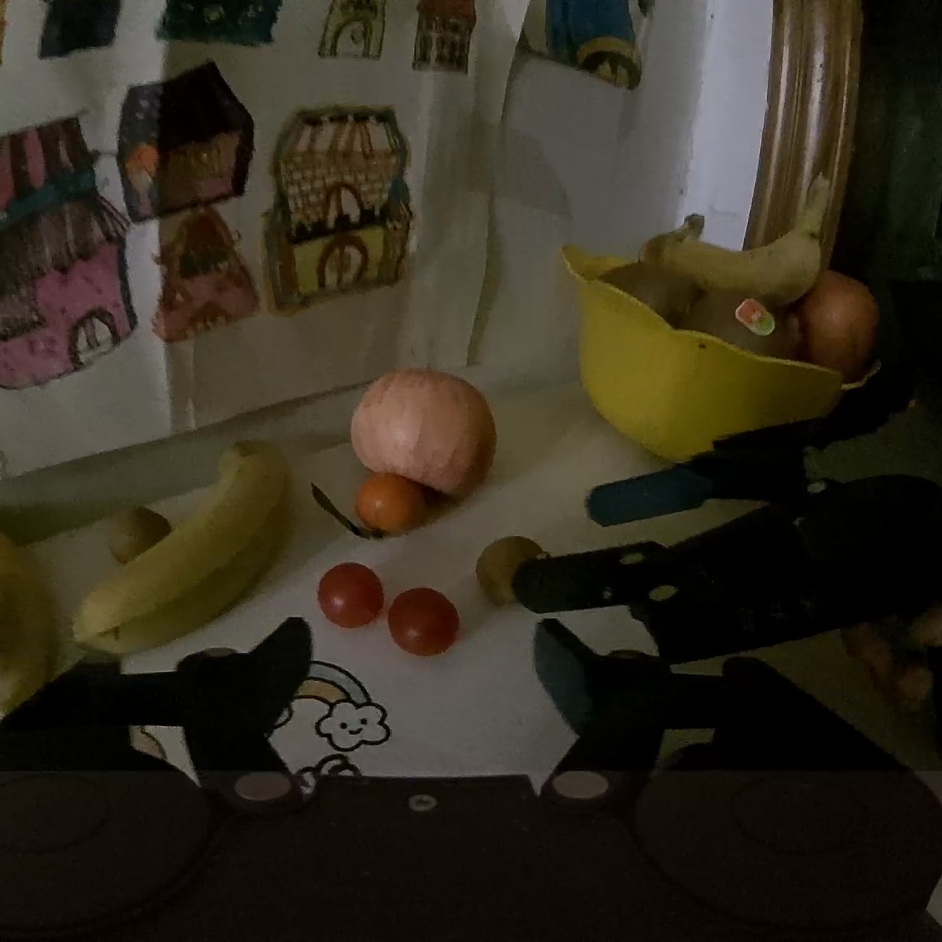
[request] If the wrist camera were rolled a half turn about its viewing axis before the shot, which side of the banana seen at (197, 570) would the small orange seen at (390, 501) appear on, left or right?
[reply] Left.
[request] If one person said the small orange seen at (390, 501) is left of the banana and another said the banana is left of the small orange seen at (390, 501), which claim would be right, the second claim or the first claim?
[reply] The second claim.
